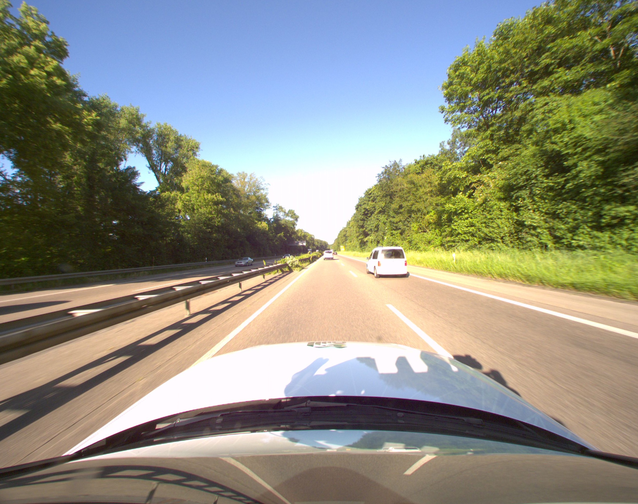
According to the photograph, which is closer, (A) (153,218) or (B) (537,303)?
(B) (537,303)

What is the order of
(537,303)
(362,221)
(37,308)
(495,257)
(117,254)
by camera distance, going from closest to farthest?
(537,303)
(37,308)
(495,257)
(117,254)
(362,221)

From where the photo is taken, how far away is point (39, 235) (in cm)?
1570

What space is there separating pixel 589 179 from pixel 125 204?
29.6m

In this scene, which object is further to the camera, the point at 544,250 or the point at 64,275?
the point at 64,275

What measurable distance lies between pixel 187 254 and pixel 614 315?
118ft

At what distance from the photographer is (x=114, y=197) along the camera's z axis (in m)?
20.1

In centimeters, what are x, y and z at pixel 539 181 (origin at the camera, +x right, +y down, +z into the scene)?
(1320, -415, 1455)

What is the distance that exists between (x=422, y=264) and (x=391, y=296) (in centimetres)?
1509

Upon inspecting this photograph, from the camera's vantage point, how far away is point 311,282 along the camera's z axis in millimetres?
11728

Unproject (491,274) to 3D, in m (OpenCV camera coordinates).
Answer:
(8.74, 1.20, 12.44)

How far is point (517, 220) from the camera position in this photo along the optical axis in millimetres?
16527

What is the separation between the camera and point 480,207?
20294mm

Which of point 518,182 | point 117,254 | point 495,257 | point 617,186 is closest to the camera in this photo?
point 617,186

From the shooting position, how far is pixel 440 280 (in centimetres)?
1196

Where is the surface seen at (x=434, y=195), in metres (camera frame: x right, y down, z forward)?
(15.83, -7.74, 34.01)

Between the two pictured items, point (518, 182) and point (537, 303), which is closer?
point (537, 303)

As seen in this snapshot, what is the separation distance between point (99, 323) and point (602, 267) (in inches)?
591

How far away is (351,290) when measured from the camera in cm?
944

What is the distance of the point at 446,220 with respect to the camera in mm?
23726

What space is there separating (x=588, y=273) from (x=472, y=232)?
13.3 meters

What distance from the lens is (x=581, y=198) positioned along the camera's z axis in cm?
1191

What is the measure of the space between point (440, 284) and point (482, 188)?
14418mm
